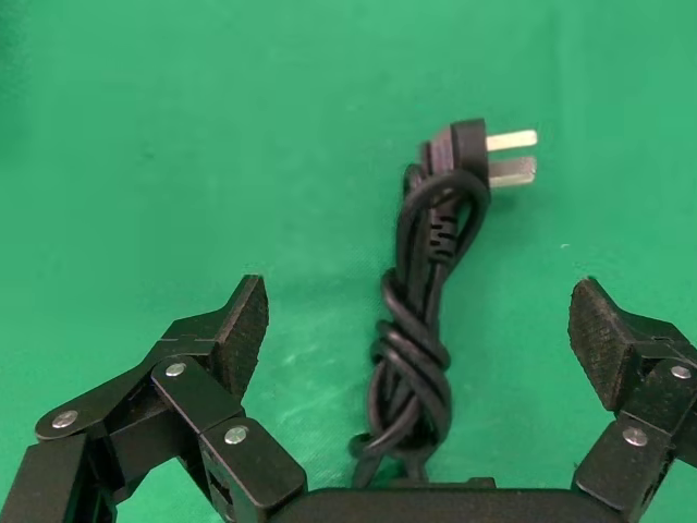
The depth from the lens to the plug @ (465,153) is 18 cm.
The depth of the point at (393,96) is 22 cm.
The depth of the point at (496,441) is 22 cm.
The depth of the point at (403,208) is 20 cm.
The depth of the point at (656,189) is 22 cm.
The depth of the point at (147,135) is 22 cm.
